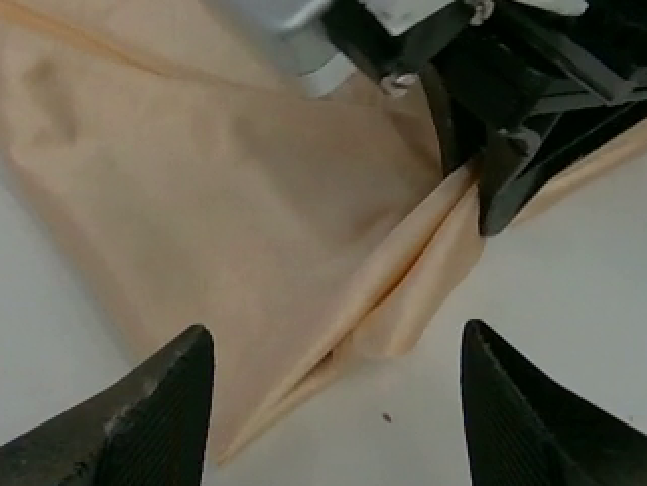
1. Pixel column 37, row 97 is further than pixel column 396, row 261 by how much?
Pixel column 37, row 97 is 4.7cm farther back.
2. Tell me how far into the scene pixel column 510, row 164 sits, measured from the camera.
23.1cm.
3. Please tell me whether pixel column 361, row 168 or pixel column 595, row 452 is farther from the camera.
Pixel column 361, row 168, by depth.
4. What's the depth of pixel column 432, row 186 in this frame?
Looks like 29.9cm.
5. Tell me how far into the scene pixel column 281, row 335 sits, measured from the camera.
That's 26.6cm.
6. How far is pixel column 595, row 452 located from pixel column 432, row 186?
It comes to 21.5cm.
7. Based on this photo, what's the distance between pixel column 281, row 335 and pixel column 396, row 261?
Estimated: 4.6cm.
